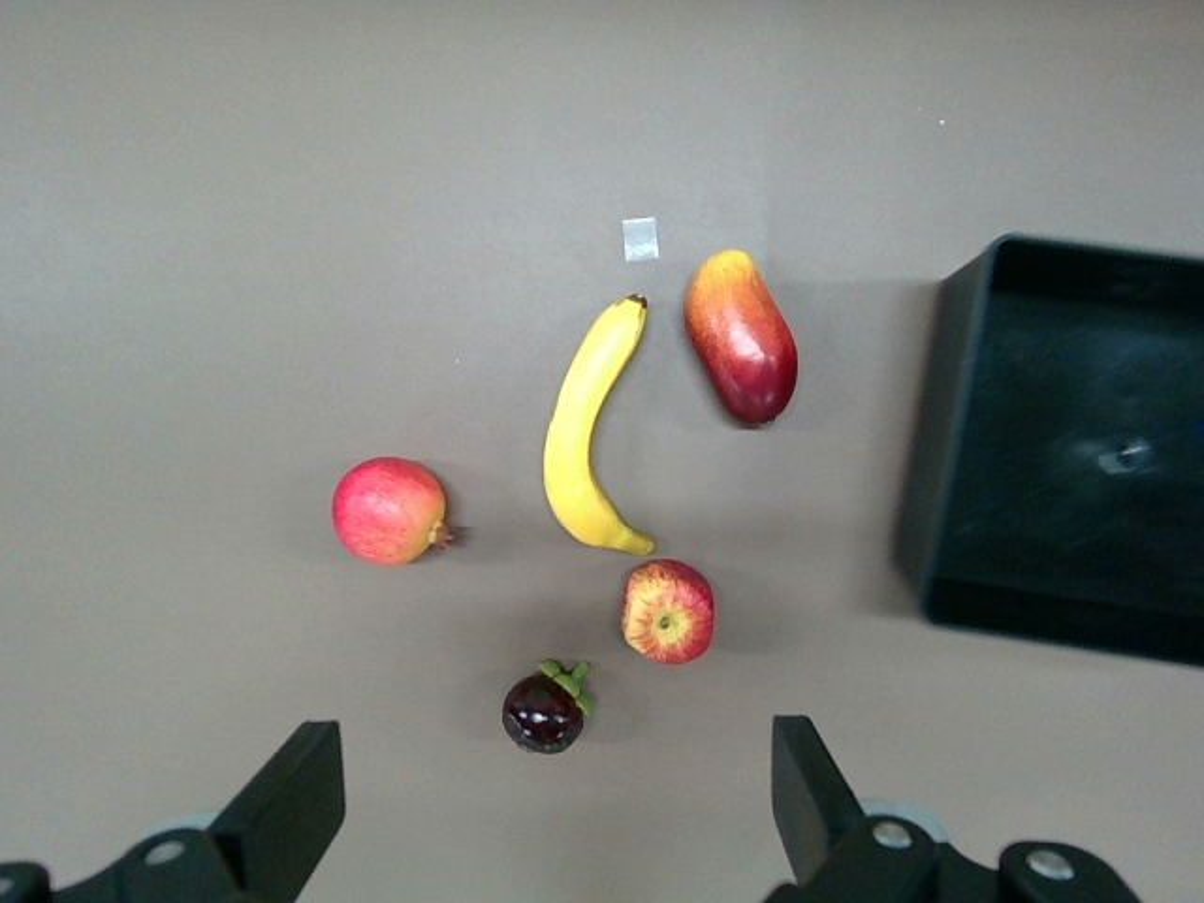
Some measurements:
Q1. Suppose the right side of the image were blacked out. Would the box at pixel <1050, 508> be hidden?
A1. yes

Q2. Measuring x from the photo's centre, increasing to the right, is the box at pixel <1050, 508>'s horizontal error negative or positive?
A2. positive

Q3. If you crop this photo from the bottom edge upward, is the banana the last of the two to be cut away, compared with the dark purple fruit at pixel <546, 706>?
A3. yes

